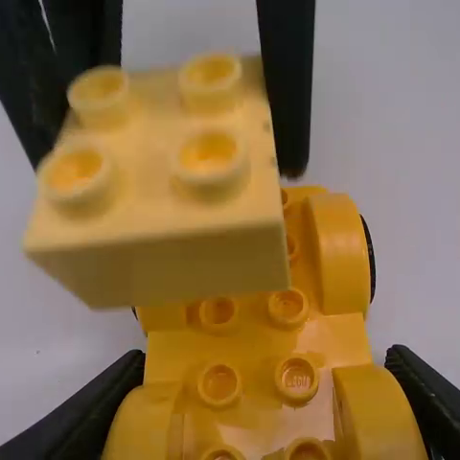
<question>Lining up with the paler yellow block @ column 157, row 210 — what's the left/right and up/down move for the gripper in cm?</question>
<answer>1.4 cm left and 5.4 cm up.</answer>
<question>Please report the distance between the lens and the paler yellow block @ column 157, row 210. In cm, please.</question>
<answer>4.9 cm.</answer>
